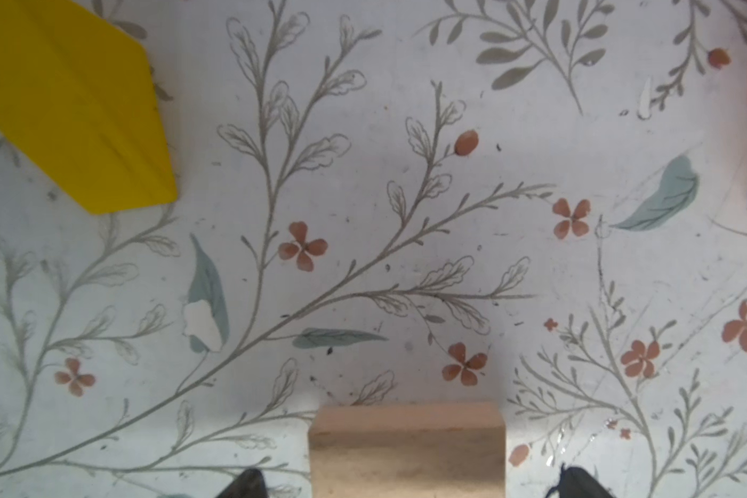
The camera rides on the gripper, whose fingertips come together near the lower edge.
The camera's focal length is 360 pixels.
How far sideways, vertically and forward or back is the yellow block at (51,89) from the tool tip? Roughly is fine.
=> Left by 8 centimetres, up by 9 centimetres and forward by 3 centimetres
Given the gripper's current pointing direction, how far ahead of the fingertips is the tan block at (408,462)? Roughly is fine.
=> 1 centimetre
